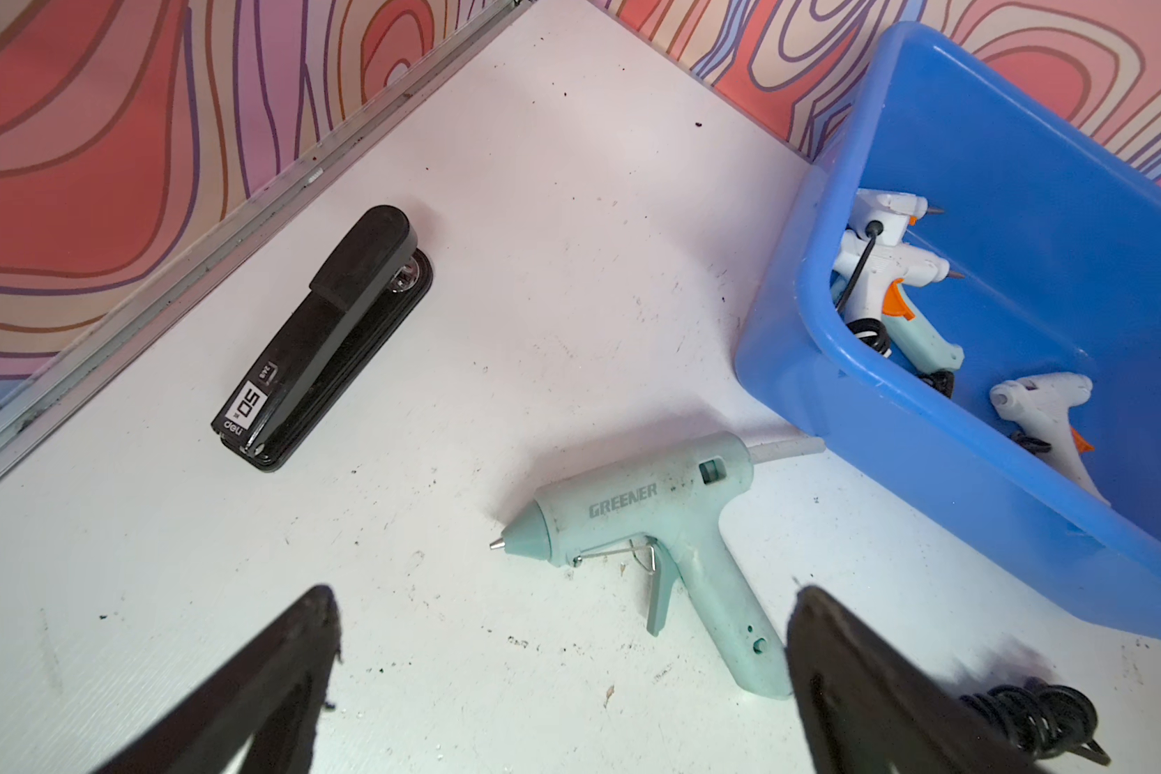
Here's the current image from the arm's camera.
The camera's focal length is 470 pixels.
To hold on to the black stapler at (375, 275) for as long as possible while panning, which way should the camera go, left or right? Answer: Left
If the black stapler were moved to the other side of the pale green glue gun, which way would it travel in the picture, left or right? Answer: Right
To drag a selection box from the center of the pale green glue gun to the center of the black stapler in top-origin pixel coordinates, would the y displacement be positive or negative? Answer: Negative
